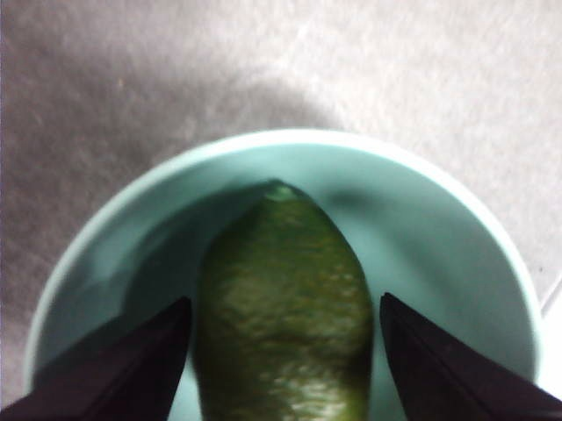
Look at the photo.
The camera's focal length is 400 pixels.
Q: Estimate the distance from the camera to the dull green avocado near (x=281, y=307). In centimeters, please. Leave out the unit.
A: 9.5
Q: i need the depth for the pale teal bowl near (x=439, y=246)
In centimeters, please. Leave out the unit.
A: 11.5
Q: Let me check the distance from the pale teal bowl near (x=439, y=246) to the dull green avocado near (x=281, y=307). In centimeters, please. Leave out the unit.
A: 5.1
Q: the spot at (x=56, y=102) vs the spot at (x=280, y=288), which is further away
A: spot at (x=56, y=102)
Q: In this picture, how far from the camera is the spot at (x=165, y=281), in centimeters? Leave out the unit.
A: 12.8
Q: what is distance of the spot at (x=251, y=365) to the camera
In centimeters, please. Leave out the unit.
A: 9.3
Q: Please tell me the depth of the spot at (x=157, y=351) as seen from the camera. In centimeters, please. Leave out the unit.
A: 9.6
Q: How far does the camera sit from the spot at (x=320, y=327), in centimeters? Leave out the unit.
A: 9.4
